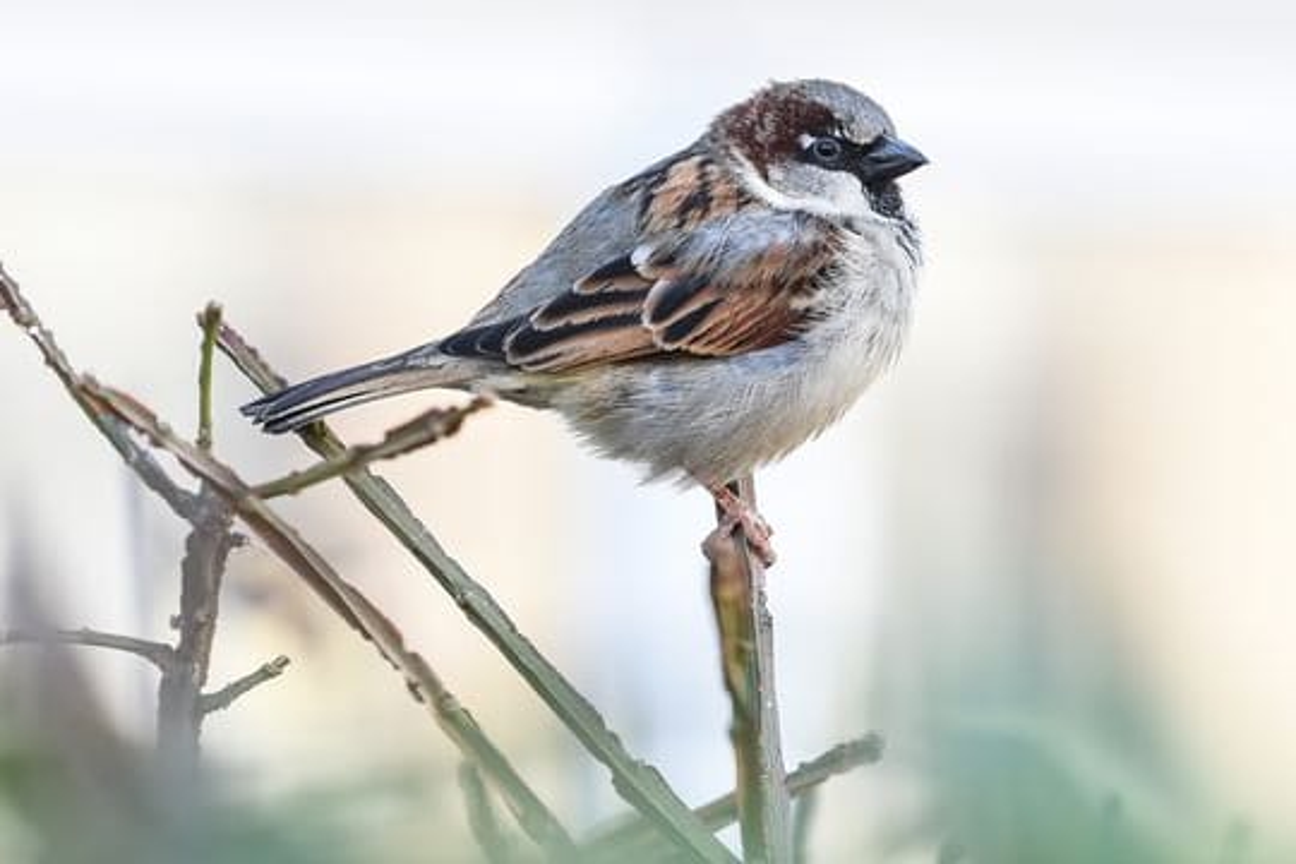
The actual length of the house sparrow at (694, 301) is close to one hundred forty-three millimetres.
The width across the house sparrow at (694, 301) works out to eighty-two millimetres.
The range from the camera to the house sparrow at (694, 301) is six hundred seventy-one millimetres.
